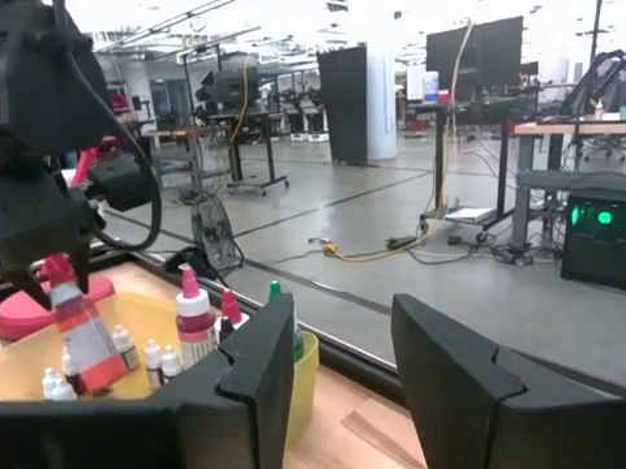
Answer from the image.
> Out of the point at (266, 257) and the point at (450, 405), which is closer in?
the point at (450, 405)
> Out of the point at (7, 112) and the point at (479, 439), which is closer in?
the point at (479, 439)
> Out of the point at (419, 56) and the point at (471, 446), which is closer in?
the point at (471, 446)
> Not the pixel distance, the real one: how far is the point at (450, 405) from the point at (266, 257) in centimetres?
approximately 306.9cm
> How far into the scene is the point at (76, 233), counting from the camera in centimetres?
approximately 27.9cm
